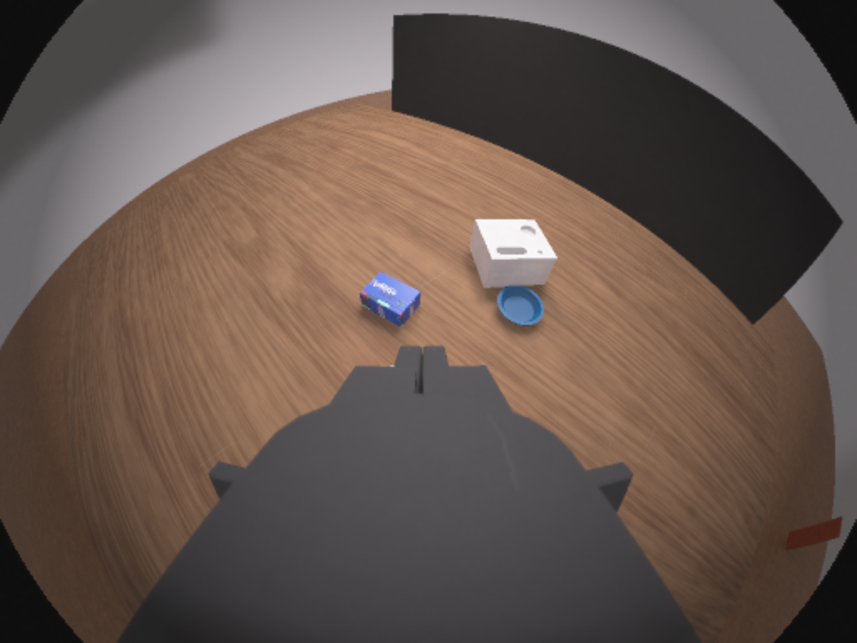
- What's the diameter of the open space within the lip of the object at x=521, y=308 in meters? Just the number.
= 0.05
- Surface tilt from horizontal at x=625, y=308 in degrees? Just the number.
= 0
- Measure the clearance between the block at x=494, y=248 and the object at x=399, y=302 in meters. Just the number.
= 0.08
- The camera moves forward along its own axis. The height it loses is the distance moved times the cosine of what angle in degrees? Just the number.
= 34
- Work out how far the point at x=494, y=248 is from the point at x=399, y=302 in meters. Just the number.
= 0.12
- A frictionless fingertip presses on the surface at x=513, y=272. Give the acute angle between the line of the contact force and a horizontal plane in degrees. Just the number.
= 0
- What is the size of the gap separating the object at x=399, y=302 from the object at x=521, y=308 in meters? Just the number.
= 0.08
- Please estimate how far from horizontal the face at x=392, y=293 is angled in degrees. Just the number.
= 0
